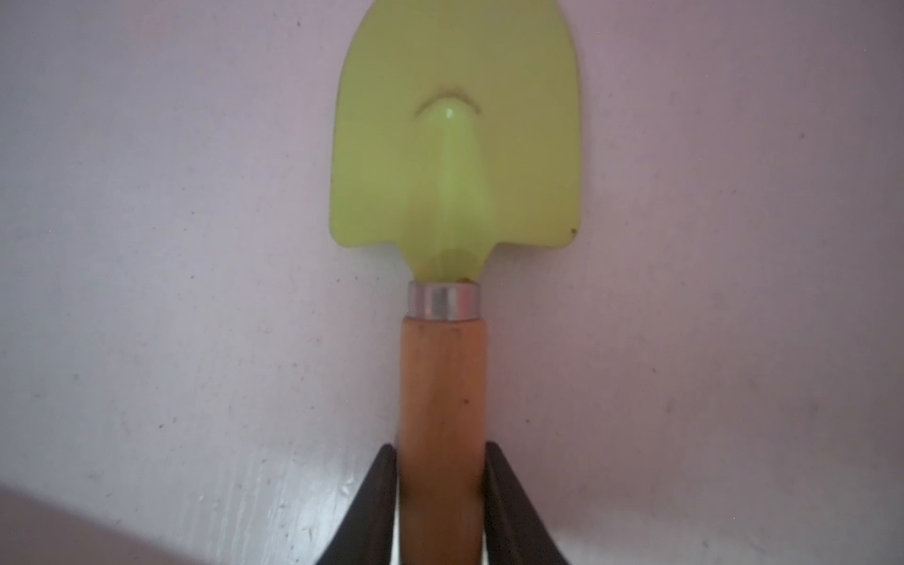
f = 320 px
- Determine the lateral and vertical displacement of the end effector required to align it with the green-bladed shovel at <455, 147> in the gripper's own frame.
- 0.2 inches right, 3.2 inches up
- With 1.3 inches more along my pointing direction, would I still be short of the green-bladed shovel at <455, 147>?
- nope
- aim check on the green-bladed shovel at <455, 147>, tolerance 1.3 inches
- nope
